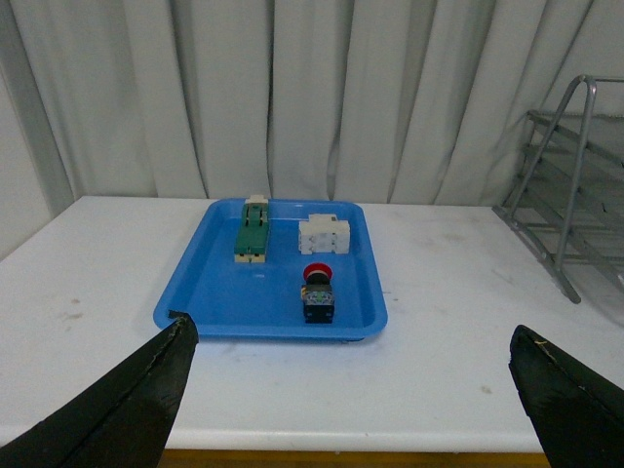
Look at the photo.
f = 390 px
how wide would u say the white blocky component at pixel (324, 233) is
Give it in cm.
Measured across, the white blocky component at pixel (324, 233) comes to 7.3 centimeters.

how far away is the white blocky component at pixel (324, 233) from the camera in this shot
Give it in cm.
The range from the camera to the white blocky component at pixel (324, 233) is 56.7 centimeters.

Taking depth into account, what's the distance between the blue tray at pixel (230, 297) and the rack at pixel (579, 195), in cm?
The 3D distance between the blue tray at pixel (230, 297) and the rack at pixel (579, 195) comes to 48.5 centimeters.

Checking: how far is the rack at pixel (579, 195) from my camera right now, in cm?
In this image, the depth of the rack at pixel (579, 195) is roughly 52.2 centimeters.

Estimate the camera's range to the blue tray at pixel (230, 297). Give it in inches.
The z-distance from the camera to the blue tray at pixel (230, 297) is 19.5 inches.

